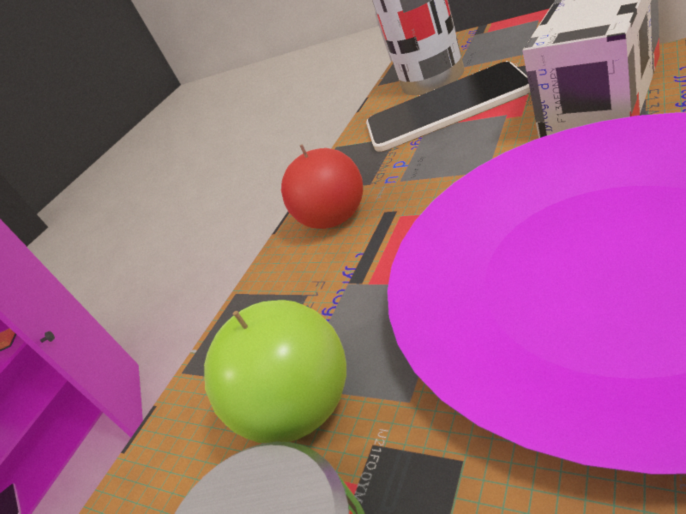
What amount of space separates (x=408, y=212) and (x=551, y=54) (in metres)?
0.140

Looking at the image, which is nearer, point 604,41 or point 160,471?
point 160,471

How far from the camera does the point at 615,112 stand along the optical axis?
14.03 inches

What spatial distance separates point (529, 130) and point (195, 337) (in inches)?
64.48

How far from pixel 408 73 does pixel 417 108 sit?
0.053m

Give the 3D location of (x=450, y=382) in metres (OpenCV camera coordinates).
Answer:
(0.049, 0.057, 0.244)

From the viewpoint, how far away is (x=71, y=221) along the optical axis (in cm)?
321.5

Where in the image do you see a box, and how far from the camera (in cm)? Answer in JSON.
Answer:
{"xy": [592, 62], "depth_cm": 34.1}

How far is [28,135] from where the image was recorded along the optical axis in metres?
3.556

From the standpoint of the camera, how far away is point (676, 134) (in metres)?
0.319

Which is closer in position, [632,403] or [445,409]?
[632,403]

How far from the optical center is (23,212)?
10.368 ft

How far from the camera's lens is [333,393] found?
25.4cm

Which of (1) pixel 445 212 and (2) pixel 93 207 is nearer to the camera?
(1) pixel 445 212

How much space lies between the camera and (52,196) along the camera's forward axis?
12.062ft

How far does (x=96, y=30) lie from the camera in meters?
4.065

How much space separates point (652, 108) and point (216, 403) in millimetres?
349

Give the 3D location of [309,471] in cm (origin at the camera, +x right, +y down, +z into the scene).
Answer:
(-1.3, 8.7, 21.7)
